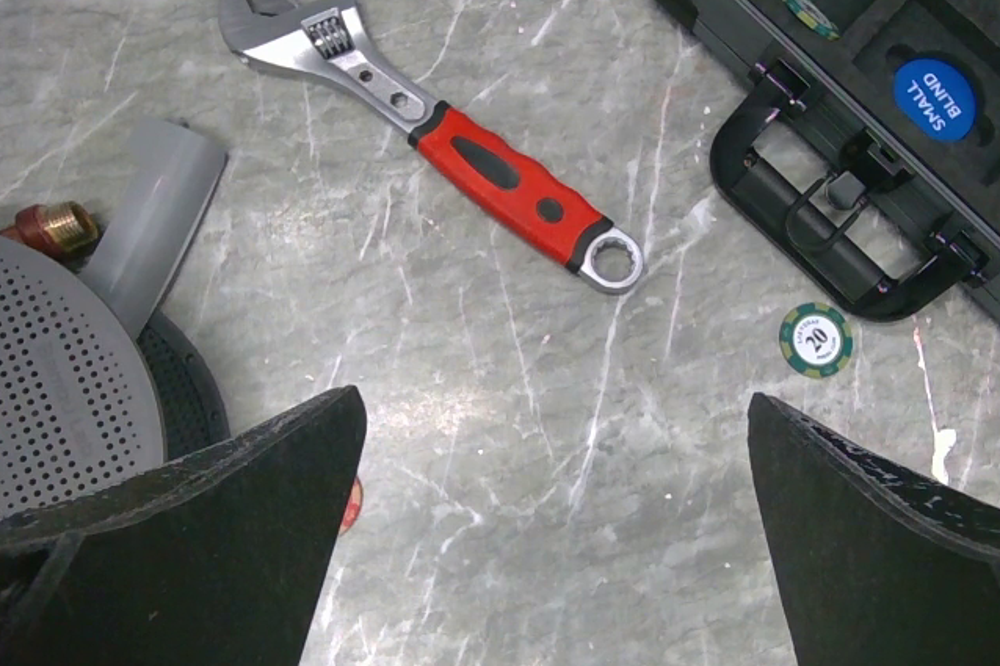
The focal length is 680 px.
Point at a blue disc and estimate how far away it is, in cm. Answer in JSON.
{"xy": [934, 101], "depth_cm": 35.1}
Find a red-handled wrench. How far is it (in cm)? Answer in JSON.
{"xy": [452, 160], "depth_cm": 33.7}
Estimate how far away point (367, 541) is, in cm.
31.5
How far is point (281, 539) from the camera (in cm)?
11.0
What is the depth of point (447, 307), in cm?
33.8
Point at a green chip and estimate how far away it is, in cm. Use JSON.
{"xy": [817, 339], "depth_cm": 35.8}
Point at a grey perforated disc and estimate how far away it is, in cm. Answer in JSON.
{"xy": [13, 373], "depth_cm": 24.7}
